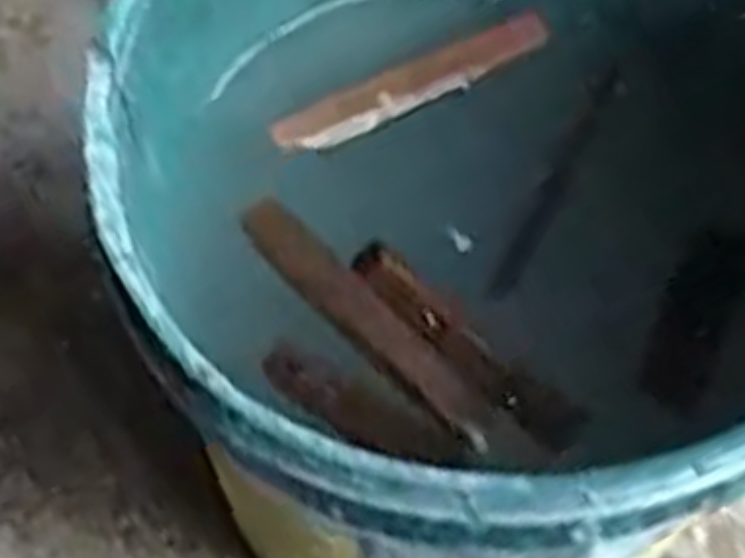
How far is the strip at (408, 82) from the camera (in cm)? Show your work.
Edges: (276, 146), (546, 26)
True size ≈ 13.4 cm
Size in the image = √((546 - 276)² + (146 - 26)²) = 295 px
Focal length ≈ 1360 px
Depth = focal length × true size / size in the image = 1360 × 13.4 / 295 = 61.8 cm
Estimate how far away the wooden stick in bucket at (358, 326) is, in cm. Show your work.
Edges: (248, 208), (481, 438)
True size ≈ 14.3 cm
Size in the image = √((481 - 248)² + (438 - 208)²) = 327 px
Depth = focal length × true size / size in the image = 1360 × 14.3 / 327 = 59.5 cm
